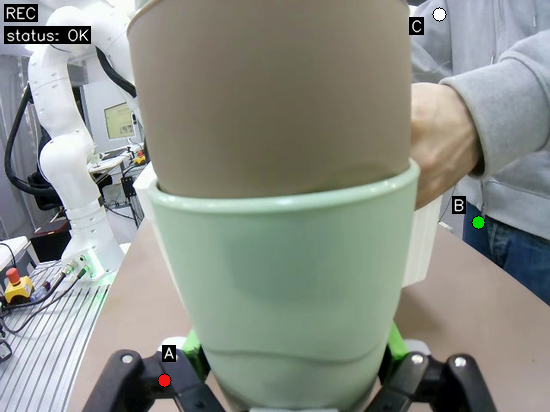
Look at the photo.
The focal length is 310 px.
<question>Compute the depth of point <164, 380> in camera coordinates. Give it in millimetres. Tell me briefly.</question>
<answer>Around 85mm.</answer>
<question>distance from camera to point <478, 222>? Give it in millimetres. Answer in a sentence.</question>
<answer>I'd say 559mm.</answer>
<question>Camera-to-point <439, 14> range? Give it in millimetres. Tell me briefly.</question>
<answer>Maybe 412mm.</answer>
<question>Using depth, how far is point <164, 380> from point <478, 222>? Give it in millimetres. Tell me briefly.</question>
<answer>About 670mm apart.</answer>
